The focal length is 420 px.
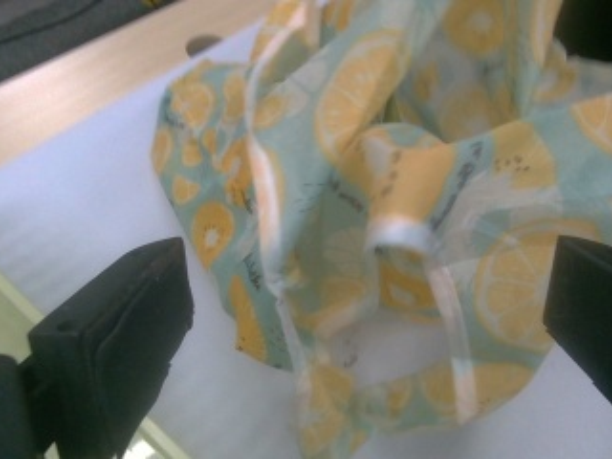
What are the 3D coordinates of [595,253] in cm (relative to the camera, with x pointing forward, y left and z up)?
(7.8, -5.7, -0.5)

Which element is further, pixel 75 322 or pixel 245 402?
pixel 245 402

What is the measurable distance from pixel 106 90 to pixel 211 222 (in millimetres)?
222

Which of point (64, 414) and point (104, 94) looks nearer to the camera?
point (64, 414)

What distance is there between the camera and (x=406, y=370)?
0.959 feet

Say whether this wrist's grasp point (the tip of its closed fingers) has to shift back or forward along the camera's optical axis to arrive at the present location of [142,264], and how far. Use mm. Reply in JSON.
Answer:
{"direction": "back", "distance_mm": 32}

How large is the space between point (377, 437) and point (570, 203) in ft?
0.63

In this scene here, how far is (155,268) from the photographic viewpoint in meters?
0.08

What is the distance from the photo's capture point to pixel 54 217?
31.8cm

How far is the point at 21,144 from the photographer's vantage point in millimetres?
369

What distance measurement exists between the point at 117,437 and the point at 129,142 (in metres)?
0.34

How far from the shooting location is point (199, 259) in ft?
1.00

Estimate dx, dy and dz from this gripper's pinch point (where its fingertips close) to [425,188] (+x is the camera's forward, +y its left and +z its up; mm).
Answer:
(55, -33, 23)

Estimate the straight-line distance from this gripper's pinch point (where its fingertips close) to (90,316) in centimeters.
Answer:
6.9

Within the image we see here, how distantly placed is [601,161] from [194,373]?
0.26 meters

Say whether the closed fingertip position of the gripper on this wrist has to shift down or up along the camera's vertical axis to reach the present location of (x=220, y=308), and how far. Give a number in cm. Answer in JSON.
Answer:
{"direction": "down", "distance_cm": 5.0}

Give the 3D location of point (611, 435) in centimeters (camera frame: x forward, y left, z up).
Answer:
(29.0, -22.3, -15.1)

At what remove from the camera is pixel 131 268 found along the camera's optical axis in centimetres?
7.8

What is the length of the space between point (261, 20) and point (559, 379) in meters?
0.49

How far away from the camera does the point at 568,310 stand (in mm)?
84

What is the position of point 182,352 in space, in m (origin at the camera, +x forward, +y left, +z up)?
(0.281, 0.082, -0.083)

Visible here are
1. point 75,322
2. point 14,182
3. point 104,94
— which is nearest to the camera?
point 75,322

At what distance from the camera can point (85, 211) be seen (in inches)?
12.74

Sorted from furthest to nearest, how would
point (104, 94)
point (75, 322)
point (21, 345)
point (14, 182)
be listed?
1. point (104, 94)
2. point (14, 182)
3. point (21, 345)
4. point (75, 322)

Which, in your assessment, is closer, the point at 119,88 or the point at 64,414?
the point at 64,414

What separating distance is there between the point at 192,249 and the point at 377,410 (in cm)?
17.4

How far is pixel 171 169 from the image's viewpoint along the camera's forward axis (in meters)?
0.32
